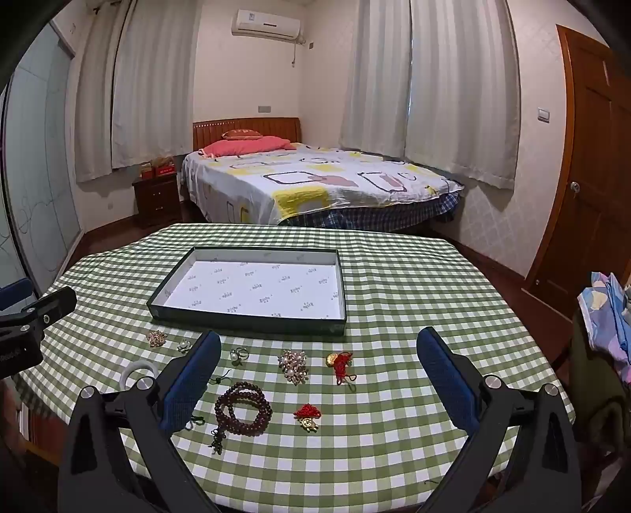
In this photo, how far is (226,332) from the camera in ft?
1.123

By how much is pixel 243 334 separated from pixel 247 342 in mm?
18

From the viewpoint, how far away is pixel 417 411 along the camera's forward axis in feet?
0.771

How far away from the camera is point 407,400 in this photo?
25.0cm

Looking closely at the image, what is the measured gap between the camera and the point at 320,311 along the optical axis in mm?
392

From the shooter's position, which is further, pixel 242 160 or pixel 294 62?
pixel 294 62

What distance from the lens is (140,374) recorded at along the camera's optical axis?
24.8 cm

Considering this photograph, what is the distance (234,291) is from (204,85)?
2.733 m

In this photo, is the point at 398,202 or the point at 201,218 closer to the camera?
the point at 398,202

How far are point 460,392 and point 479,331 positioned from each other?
36.9cm

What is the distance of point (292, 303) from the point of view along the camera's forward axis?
408mm

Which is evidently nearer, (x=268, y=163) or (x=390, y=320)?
(x=390, y=320)

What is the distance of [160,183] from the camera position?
1.826m

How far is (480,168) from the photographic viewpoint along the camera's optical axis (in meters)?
1.295

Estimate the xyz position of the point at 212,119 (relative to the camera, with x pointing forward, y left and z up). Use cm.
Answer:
(216.3, 118.5, 162.1)

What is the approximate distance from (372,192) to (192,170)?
5.332 feet

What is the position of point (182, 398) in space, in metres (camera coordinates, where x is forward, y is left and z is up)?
(0.066, 0.049, -0.048)
